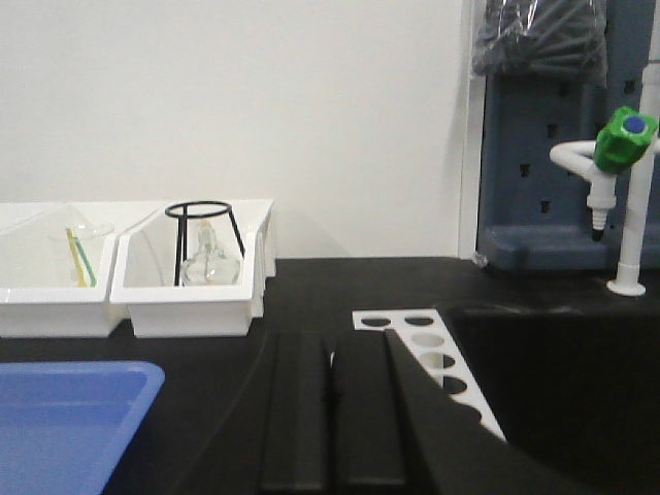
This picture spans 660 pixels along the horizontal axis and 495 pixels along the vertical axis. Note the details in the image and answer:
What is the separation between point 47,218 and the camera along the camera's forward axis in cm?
69.7

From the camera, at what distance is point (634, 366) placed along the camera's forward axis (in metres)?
0.63

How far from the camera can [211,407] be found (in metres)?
0.46

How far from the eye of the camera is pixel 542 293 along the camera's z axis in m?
0.67

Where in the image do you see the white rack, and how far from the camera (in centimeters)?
(434, 347), 37.4 centimeters

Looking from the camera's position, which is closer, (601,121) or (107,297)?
(107,297)

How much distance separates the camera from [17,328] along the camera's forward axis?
0.59 m

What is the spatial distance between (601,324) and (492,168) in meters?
0.27

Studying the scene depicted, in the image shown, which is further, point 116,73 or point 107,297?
point 116,73

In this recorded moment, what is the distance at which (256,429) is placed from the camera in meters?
0.08

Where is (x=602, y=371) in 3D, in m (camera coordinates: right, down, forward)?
(0.339, 0.172, 0.636)

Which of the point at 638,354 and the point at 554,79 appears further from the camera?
the point at 554,79

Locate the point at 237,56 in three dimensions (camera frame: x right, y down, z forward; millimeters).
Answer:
(-136, -264, 759)

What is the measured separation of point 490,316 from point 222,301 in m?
0.32

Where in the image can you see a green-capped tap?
(624, 135)

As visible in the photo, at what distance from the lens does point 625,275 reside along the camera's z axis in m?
0.66

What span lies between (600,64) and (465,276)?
329 mm

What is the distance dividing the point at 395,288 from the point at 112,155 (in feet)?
1.60

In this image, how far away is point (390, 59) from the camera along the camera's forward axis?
0.75 metres
